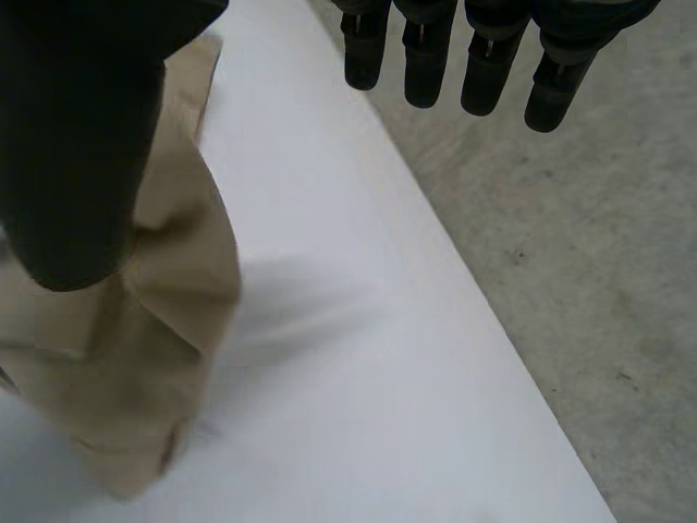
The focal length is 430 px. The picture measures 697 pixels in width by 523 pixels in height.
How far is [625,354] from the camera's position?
0.556m

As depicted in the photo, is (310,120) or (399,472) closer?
(399,472)

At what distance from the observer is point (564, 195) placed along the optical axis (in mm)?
580

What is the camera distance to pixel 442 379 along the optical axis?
445 mm

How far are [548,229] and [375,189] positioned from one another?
0.250 meters

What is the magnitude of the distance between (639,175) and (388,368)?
0.407 m

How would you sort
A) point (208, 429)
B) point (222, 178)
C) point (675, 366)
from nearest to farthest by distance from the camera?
1. point (208, 429)
2. point (222, 178)
3. point (675, 366)

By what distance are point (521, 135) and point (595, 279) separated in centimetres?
22.2

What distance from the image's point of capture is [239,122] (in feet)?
1.464

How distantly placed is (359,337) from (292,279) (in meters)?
0.081

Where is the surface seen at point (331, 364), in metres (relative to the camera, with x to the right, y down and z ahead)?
(-0.010, 0.085, 0.345)

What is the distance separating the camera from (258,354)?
0.303 meters

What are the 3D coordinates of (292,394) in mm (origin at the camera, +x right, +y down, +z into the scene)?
(-37, 97, 304)

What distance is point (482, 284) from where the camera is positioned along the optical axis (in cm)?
66.4

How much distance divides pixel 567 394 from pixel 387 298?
346 mm

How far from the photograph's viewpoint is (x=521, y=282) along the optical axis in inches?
24.73

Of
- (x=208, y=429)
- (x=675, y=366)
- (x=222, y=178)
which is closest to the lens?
(x=208, y=429)

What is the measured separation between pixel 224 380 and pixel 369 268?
222 mm

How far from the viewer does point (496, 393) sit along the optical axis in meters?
0.513

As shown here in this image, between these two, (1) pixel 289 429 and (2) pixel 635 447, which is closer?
(1) pixel 289 429

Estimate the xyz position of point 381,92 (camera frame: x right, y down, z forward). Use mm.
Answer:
(64, -285, 736)

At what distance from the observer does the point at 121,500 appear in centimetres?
20.4

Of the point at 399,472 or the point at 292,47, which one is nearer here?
the point at 399,472
